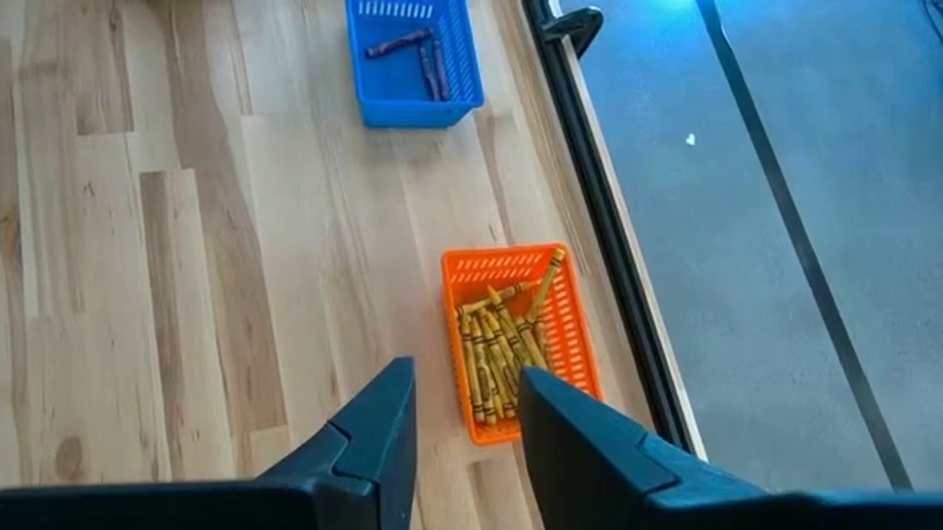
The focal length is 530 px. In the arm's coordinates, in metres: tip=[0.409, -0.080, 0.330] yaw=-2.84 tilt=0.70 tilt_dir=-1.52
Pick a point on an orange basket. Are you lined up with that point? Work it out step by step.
Orange basket: at (477, 268)
Going straight down, the gripper lands at: (356, 448)
Gap right in the image: about 0.091 m
Gap up in the image: about 0.144 m
Image right, in the arm's axes = (cos(yaw), sin(yaw)) = (cos(-2.84), sin(-2.84)) = (-0.955, -0.297)
Image up, in the arm's axes = (-sin(yaw), cos(yaw)) = (0.297, -0.955)
Move = gap right * image right + gap up * image up = 0.091 * (-0.955, -0.297) + 0.144 * (0.297, -0.955) = (-0.044, -0.165) m
New position = tip + move = (0.409, -0.080) + (-0.044, -0.165) = (0.365, -0.245) m
Distance to move = sqrt((-0.044)^2 + (-0.165)^2) = 0.171 m
Lined up (within 0.02 m)? 0.171 >= 0.02, so no
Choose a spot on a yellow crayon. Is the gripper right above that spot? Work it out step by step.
Yellow crayon: at (557, 253)
Going straight down, the gripper lands at: (356, 448)
Gap right in the image: about 0.157 m
Gap up in the image: about 0.157 m
Image right, in the arm's axes = (cos(yaw), sin(yaw)) = (cos(-2.84), sin(-2.84)) = (-0.955, -0.297)
Image up, in the arm's axes = (-sin(yaw), cos(yaw)) = (0.297, -0.955)
Move = gap right * image right + gap up * image up = 0.157 * (-0.955, -0.297) + 0.157 * (0.297, -0.955) = (-0.103, -0.197) m
New position = tip + move = (0.409, -0.080) + (-0.103, -0.197) = (0.306, -0.277) m
Distance to move = sqrt((-0.103)^2 + (-0.197)^2) = 0.222 m
Lined up (within 0.02 m)? 0.222 >= 0.02, so no
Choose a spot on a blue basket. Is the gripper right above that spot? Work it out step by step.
Blue basket: at (397, 105)
Going straight down, the gripper lands at: (356, 448)
Gap right in the image: about 0.019 m
Gap up in the image: about 0.287 m
Image right, in the arm's axes = (cos(yaw), sin(yaw)) = (cos(-2.84), sin(-2.84)) = (-0.955, -0.297)
Image up, in the arm's axes = (-sin(yaw), cos(yaw)) = (0.297, -0.955)
Move = gap right * image right + gap up * image up = 0.019 * (-0.955, -0.297) + 0.287 * (0.297, -0.955) = (0.067, -0.280) m
New position = tip + move = (0.409, -0.080) + (0.067, -0.280) = (0.476, -0.360) m
Distance to move = sqrt(0.067^2 + (-0.280)^2) = 0.288 m
Lined up (within 0.02 m)? 0.288 >= 0.02, so no
